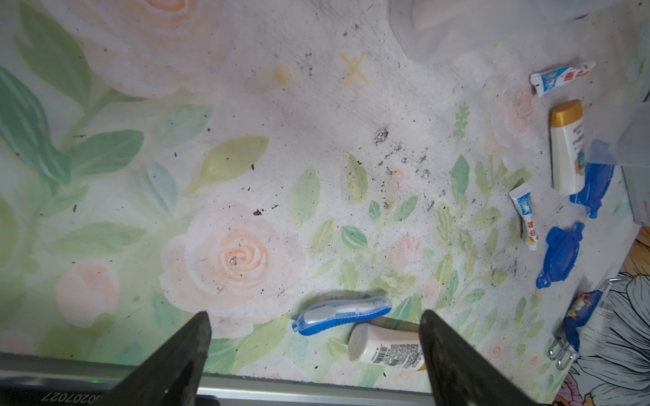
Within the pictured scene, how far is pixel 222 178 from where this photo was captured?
170mm

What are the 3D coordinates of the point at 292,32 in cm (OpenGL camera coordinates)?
(-1.9, 11.3, -16.8)

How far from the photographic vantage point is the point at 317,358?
238 mm

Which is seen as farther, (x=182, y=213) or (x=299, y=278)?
(x=299, y=278)

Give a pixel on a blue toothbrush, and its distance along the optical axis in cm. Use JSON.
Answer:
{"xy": [341, 313], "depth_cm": 22.0}

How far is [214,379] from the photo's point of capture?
0.198 metres

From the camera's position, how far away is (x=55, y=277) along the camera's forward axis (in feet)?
0.473

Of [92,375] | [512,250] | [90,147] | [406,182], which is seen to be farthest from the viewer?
[512,250]

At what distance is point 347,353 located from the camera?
25.2 centimetres

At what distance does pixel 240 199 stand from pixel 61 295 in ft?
0.408

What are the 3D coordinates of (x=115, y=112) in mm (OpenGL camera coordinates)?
(-124, 48, -139)

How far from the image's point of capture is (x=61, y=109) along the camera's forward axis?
0.130 meters

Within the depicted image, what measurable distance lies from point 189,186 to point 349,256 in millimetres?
152

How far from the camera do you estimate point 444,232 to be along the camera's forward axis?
10.71 inches

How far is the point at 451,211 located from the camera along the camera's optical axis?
0.270 metres

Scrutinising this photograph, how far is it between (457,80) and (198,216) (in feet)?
0.894

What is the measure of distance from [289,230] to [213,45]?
0.451ft

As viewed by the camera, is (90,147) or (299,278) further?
(299,278)
